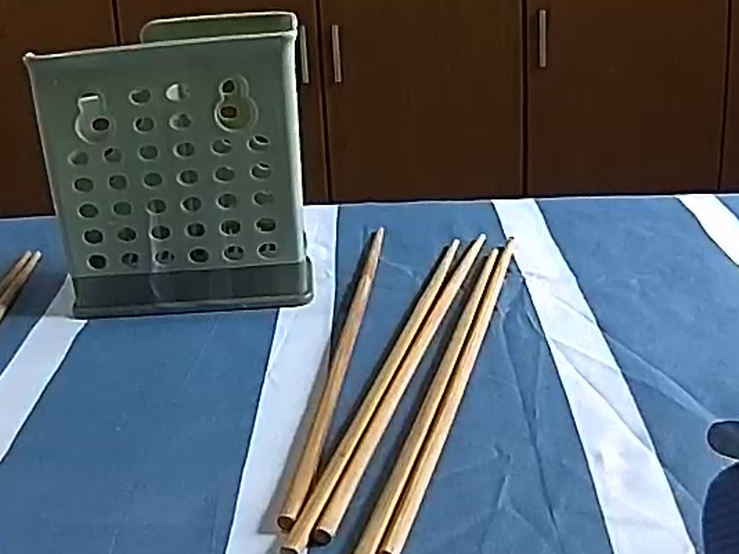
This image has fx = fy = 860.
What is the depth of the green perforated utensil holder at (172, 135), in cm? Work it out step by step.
Real span ~ 12.6 cm
Edge pixels: (48, 171), (300, 157)
Span in the image = sqrt((300 - 48)**2 + (171 - 157)**2) = 252 px
Depth = focal length * real span / span in the image = 860 * 12.6 / 252 = 43.0 cm
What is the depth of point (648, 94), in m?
1.551
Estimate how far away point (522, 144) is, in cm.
159.6
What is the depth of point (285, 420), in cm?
34.7
